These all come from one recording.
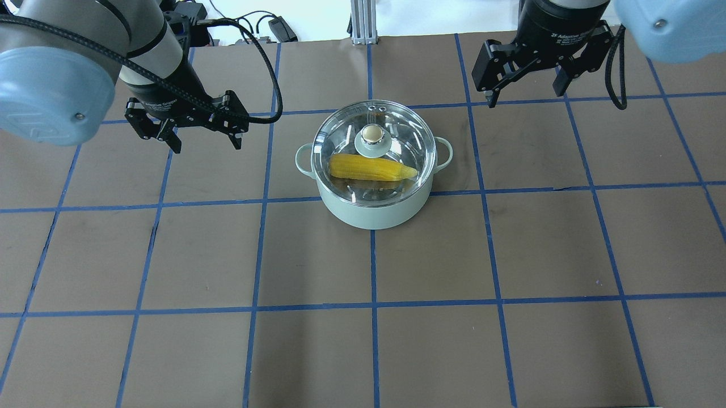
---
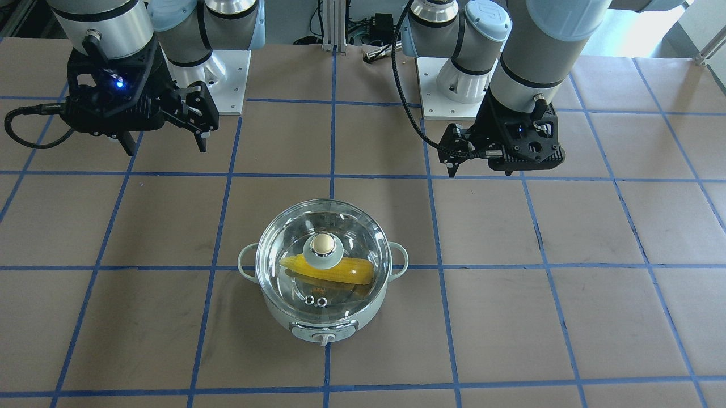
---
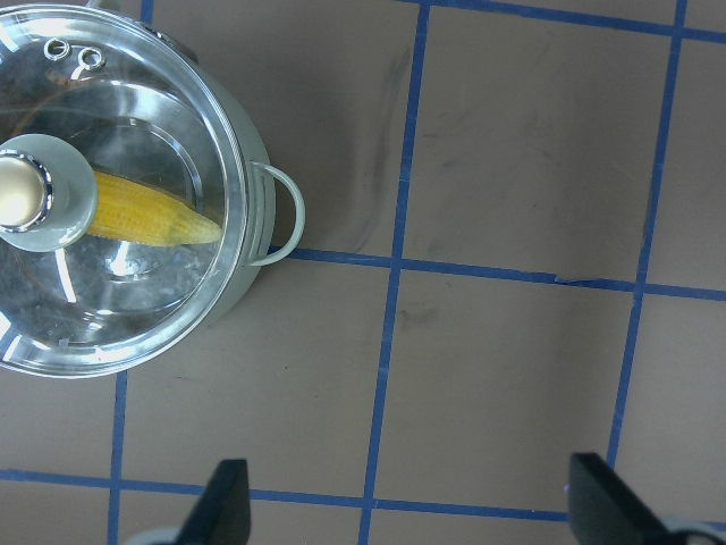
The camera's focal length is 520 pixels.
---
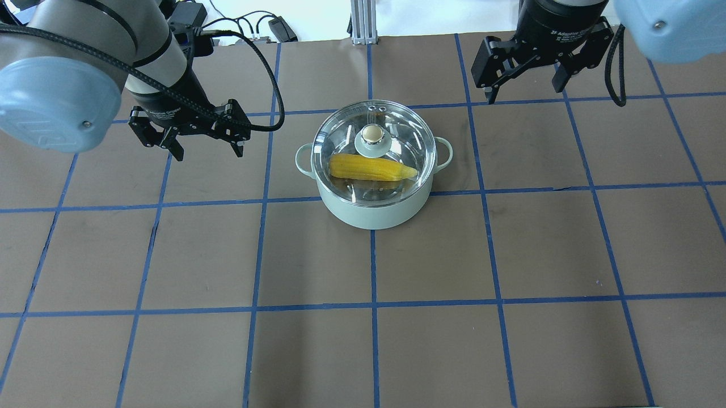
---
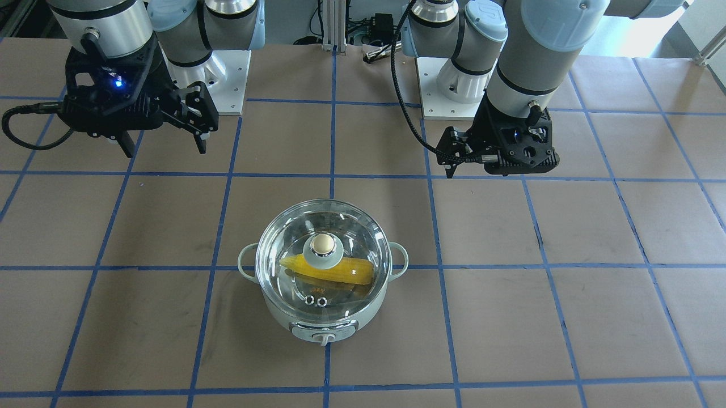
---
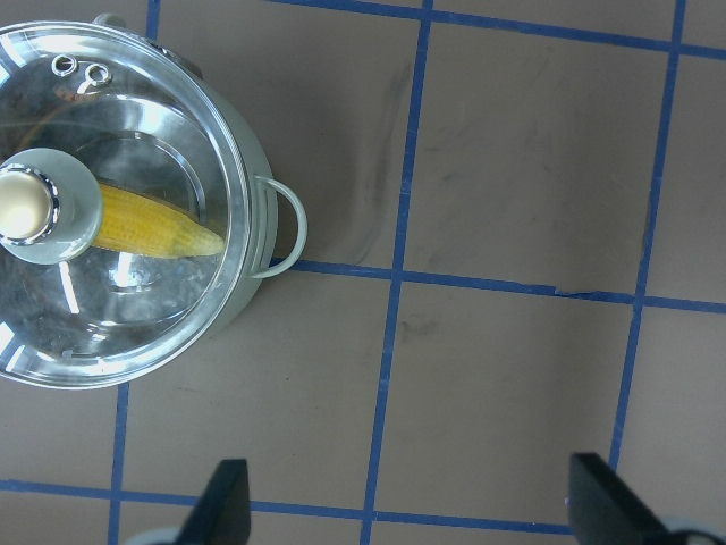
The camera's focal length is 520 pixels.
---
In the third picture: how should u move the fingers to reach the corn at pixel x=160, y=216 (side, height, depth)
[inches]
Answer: 6.5in left; 3.1in up; 9.4in forward
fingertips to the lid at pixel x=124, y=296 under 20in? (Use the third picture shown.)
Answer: Yes
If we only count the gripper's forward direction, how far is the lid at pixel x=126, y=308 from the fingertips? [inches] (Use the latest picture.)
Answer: 10.1in
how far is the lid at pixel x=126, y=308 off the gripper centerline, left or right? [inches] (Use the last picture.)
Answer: 7.9in left
